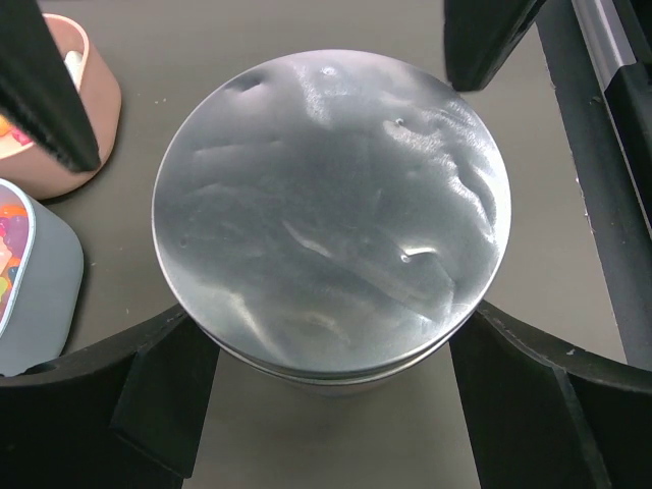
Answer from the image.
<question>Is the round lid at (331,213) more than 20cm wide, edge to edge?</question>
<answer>no</answer>
